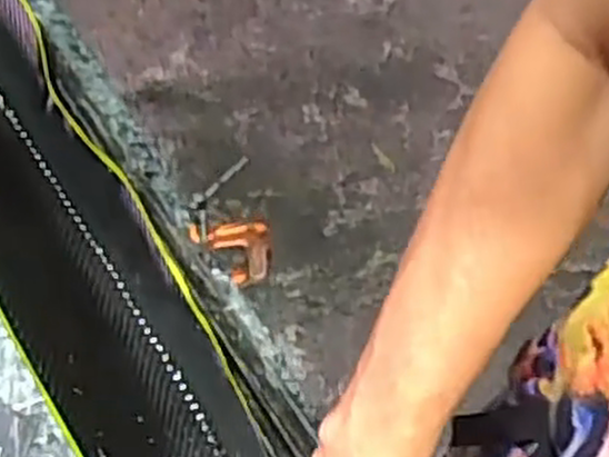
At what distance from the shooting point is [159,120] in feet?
5.738

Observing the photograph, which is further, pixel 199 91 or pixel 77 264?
pixel 199 91

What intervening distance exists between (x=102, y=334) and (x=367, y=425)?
269 millimetres

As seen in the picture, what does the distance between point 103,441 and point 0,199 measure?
0.211 m

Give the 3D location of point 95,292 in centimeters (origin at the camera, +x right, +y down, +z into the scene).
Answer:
(-15.0, 4.6, 62.9)

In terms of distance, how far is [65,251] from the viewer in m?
0.647

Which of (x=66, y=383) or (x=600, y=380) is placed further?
(x=66, y=383)

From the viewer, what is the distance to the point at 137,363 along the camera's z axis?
1.984 feet

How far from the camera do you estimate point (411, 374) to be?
15.76 inches

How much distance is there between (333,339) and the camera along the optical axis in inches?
58.76

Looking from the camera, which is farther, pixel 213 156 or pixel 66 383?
pixel 213 156

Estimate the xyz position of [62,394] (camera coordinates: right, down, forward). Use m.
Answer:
(-0.162, 0.111, 0.585)

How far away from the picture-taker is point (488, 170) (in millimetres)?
386

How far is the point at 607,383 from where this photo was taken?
376mm

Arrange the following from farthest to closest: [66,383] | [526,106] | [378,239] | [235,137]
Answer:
1. [235,137]
2. [378,239]
3. [66,383]
4. [526,106]

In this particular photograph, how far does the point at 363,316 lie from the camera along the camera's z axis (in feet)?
4.912

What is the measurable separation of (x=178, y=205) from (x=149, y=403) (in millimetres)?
177

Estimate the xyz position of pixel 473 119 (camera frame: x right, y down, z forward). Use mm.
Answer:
(73, -47, 390)

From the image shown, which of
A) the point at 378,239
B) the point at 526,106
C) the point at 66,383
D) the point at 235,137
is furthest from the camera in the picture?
the point at 235,137

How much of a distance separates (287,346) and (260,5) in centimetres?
82.8

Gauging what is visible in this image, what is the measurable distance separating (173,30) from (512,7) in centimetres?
70.9

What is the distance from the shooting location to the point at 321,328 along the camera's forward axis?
1.503 metres
